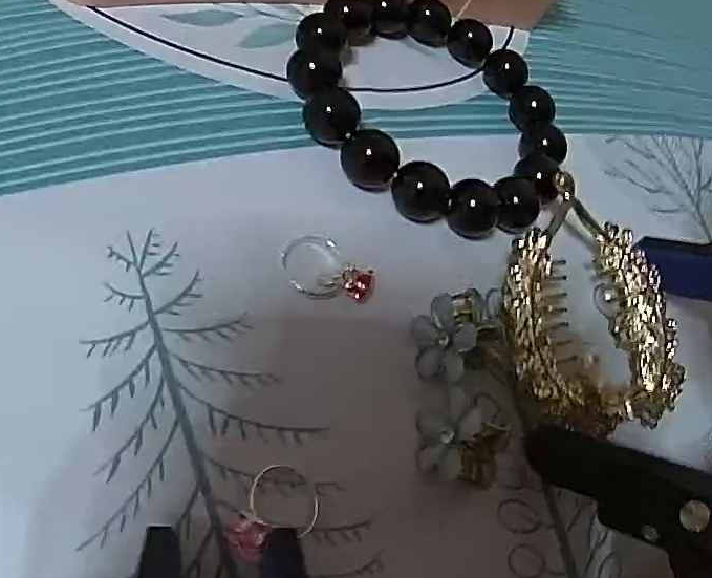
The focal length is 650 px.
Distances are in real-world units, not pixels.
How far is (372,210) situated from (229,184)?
38 mm

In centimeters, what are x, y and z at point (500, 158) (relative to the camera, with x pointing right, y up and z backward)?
(4.6, 4.1, -19.7)

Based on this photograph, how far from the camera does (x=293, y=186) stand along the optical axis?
0.163 m

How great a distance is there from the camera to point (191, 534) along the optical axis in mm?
121

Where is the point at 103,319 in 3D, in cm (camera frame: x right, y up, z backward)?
(-5.4, -0.6, -13.1)

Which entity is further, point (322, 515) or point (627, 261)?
point (627, 261)

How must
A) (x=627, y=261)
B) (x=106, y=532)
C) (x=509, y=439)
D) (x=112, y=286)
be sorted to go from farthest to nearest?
(x=627, y=261), (x=509, y=439), (x=112, y=286), (x=106, y=532)

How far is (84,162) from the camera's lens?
145mm

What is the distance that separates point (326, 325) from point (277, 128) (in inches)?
2.22

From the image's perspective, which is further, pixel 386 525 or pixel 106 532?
pixel 386 525

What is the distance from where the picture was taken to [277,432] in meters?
0.136

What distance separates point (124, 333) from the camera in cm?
13.2

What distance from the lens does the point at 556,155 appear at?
194mm

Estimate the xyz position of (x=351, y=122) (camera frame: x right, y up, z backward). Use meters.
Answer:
(0.000, 0.044, -0.166)

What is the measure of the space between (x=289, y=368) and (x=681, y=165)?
198mm

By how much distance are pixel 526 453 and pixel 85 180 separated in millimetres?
127

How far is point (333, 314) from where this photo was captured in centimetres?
15.3

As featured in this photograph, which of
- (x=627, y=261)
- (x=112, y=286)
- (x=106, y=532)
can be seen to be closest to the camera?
(x=106, y=532)

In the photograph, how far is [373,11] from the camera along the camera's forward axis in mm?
190

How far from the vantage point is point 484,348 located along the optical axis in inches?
6.53

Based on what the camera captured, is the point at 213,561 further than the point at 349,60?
No

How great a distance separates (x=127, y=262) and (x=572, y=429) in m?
0.118

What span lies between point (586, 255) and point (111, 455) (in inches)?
5.94
